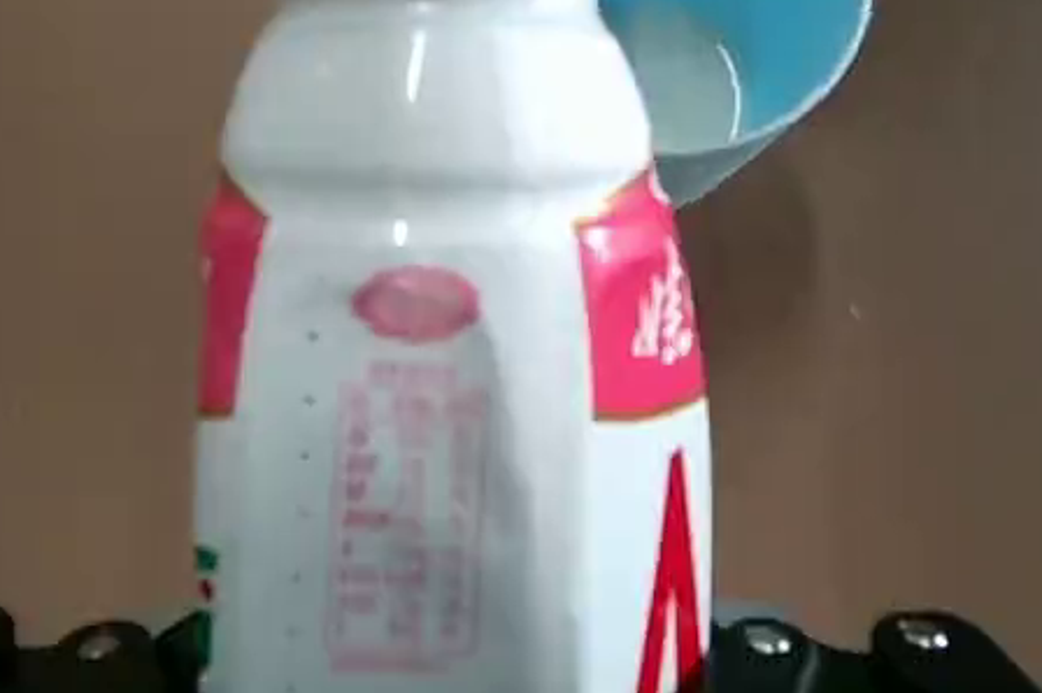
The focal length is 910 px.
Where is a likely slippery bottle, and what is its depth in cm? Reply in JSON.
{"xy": [454, 431], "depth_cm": 8.4}
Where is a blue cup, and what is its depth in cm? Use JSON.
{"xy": [738, 3], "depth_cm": 22.5}
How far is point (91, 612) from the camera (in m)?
0.225
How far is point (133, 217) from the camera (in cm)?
24.8
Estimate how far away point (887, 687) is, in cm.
9.9
